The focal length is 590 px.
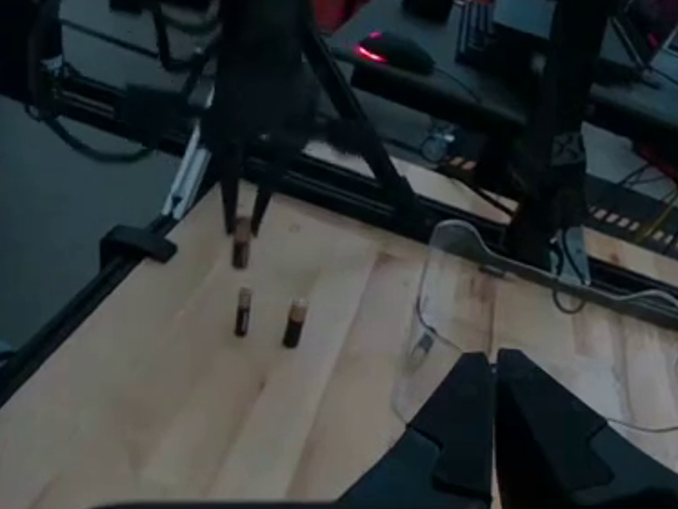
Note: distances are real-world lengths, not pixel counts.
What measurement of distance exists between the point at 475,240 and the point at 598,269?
7.01 inches

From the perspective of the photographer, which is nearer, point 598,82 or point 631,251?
point 631,251

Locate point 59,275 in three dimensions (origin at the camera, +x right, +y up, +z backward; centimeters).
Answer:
(-75.1, -5.9, -171.8)

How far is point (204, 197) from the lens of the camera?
657mm

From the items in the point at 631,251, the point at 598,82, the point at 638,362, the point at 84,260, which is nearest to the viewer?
the point at 638,362

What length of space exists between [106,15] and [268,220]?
2902 mm

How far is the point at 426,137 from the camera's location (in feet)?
9.142

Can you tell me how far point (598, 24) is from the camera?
50.6 cm

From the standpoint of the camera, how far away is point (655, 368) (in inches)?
23.59

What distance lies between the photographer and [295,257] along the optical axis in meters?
0.614

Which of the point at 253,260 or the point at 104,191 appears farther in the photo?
the point at 104,191

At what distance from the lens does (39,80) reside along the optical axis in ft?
2.355

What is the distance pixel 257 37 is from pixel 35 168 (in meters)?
1.905

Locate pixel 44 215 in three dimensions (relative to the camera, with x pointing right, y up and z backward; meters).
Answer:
(-0.870, 0.114, -1.902)

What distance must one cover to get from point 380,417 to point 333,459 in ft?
0.189

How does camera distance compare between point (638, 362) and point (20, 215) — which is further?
point (20, 215)

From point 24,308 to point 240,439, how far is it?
137.7 centimetres

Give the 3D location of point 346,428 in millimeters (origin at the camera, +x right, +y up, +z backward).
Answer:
(7, -135, -460)

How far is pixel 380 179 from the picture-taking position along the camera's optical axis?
671 mm

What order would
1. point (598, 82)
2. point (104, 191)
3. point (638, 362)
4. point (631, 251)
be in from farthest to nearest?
point (104, 191), point (598, 82), point (631, 251), point (638, 362)

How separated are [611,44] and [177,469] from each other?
93.0 centimetres

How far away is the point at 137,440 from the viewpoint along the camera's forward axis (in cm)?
41.7

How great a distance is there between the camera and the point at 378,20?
1105 millimetres
